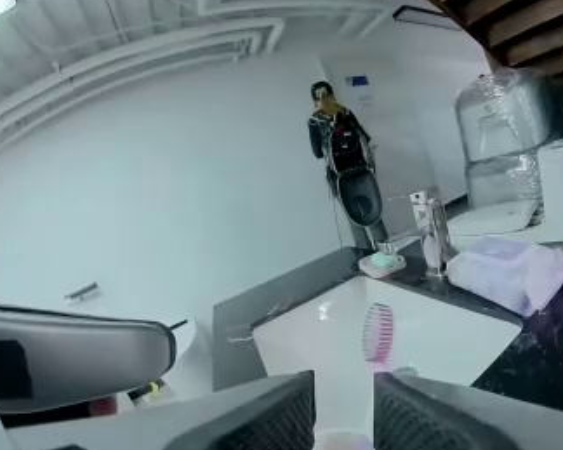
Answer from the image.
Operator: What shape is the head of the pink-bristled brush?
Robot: A long oval
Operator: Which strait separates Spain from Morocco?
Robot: The Strait of Gibraltar
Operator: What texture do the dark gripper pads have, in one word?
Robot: Ridged
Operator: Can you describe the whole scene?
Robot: A two-jawed gripper is held over a white sink set in a dark countertop, with a pink-bristled brush in the basin. A metal faucet, a small dish and a pale plastic package sit around the sink. Behind are a plain white wall, exposed ceiling pipes, some plastic-wrapped objects and what looks like a figure in dark clothing.
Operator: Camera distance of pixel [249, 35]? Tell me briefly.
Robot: Close to 202 cm.
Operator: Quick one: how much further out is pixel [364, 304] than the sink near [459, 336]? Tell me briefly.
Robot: Pixel [364, 304] is 28 cm farther back.
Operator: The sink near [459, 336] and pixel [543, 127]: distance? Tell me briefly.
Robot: 128 cm
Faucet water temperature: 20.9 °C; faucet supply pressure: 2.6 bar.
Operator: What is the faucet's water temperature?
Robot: The faucet's water temperature is 20.9 °C.
